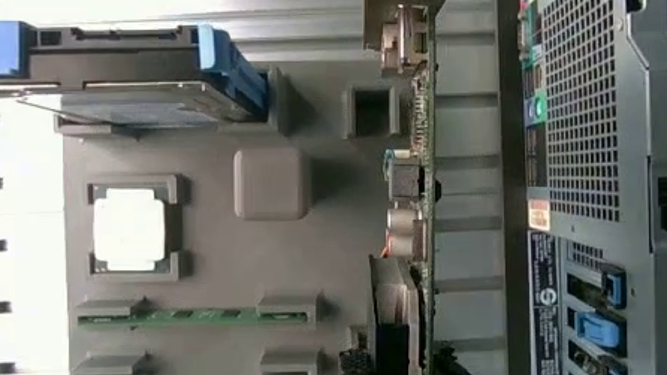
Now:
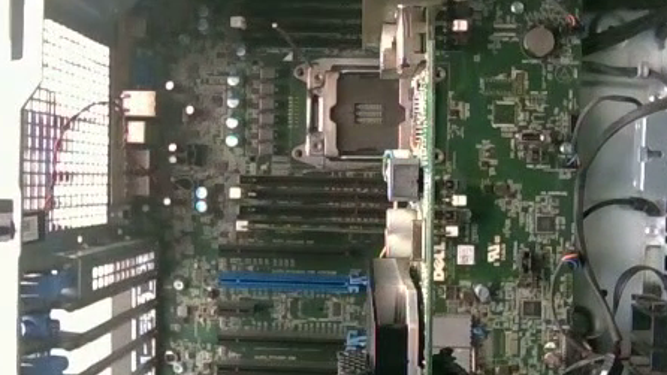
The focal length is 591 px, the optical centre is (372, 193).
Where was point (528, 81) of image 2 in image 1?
out of view
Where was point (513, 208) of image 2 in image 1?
out of view
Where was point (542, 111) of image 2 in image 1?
out of view
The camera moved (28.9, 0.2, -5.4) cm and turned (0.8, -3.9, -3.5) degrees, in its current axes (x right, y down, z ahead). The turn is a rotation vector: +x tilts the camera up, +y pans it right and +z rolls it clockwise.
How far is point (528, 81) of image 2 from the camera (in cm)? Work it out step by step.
Match in image 1: out of view, so can't triangulate
Estimated depth ≈ 39.8 cm
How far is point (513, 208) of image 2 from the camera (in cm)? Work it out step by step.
Match in image 1: out of view, so can't triangulate
Estimated depth ≈ 40.0 cm
